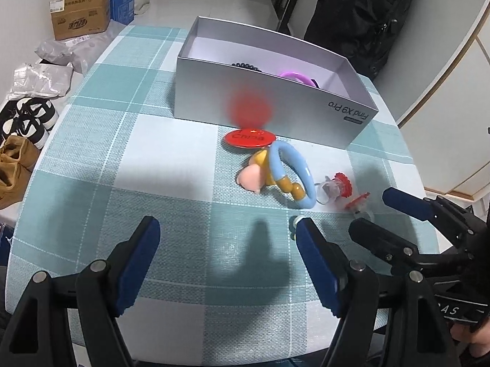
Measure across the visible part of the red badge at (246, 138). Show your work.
Physical size: about 4.2 cm
Edges: (223, 138), (276, 138)
Size in pixels = 276 - 223 = 53 px
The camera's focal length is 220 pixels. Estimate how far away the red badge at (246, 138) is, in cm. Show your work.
Distance = focal length * physical size / size in pixels = 220 * 4.2 / 53 = 17.4 cm
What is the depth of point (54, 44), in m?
0.64
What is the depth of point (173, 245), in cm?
13.5
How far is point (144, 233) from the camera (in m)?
0.09
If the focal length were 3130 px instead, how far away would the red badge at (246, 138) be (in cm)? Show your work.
Distance = focal length * physical size / size in pixels = 3130 * 4.2 / 53 = 248.0 cm
